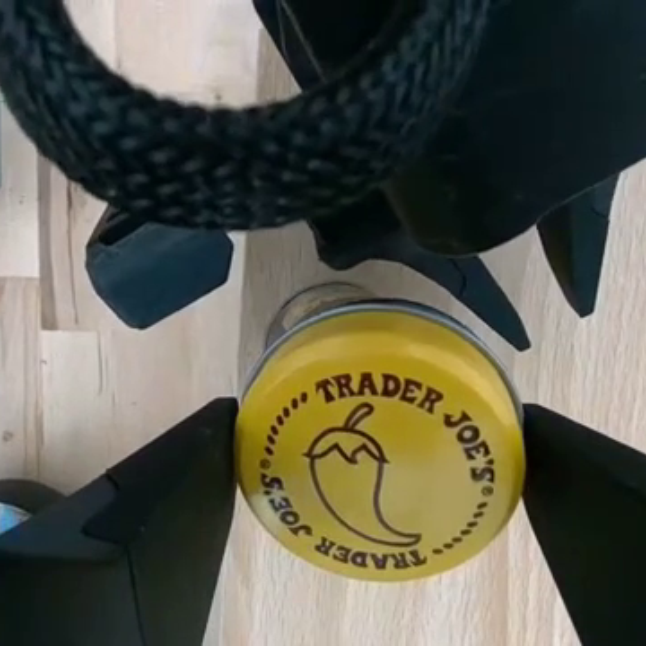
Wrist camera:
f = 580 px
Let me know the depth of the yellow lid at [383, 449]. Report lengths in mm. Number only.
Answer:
93
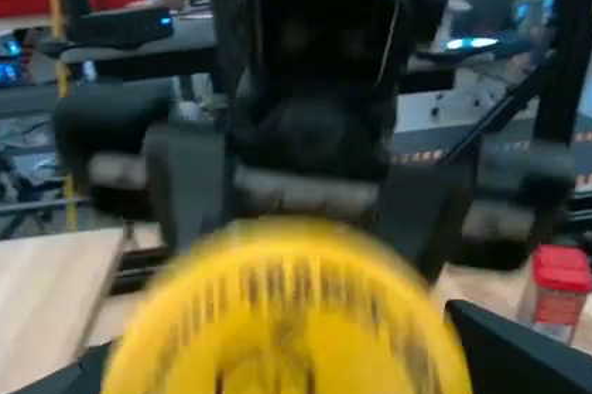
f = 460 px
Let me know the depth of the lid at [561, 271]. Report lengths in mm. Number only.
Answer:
422
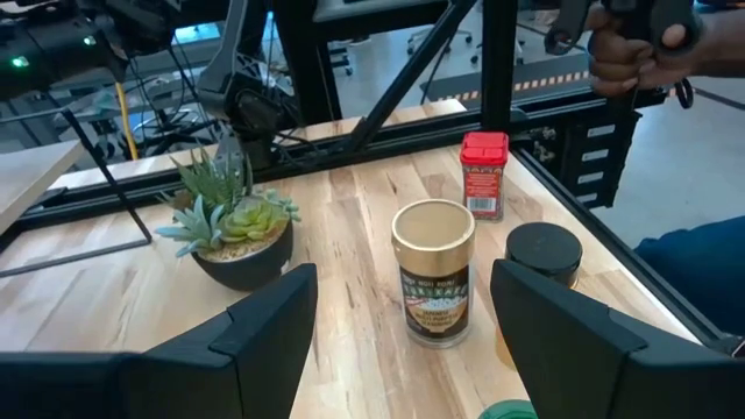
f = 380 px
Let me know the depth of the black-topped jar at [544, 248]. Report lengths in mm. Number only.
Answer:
231
